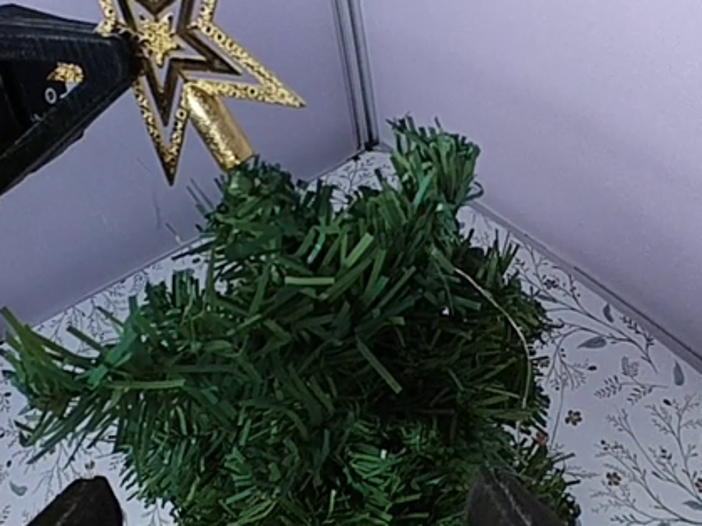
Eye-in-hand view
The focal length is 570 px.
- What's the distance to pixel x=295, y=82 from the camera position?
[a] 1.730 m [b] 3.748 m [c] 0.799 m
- [c] 0.799 m
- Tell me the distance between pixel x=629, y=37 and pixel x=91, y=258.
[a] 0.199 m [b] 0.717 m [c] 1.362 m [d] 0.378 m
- [b] 0.717 m
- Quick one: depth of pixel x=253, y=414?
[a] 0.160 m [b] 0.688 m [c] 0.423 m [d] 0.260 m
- [a] 0.160 m
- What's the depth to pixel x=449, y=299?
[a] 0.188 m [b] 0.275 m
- [a] 0.188 m
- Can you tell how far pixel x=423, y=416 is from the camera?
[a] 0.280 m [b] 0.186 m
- [b] 0.186 m
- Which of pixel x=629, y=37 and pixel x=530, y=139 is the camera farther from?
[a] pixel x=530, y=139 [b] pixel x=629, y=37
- [a] pixel x=530, y=139
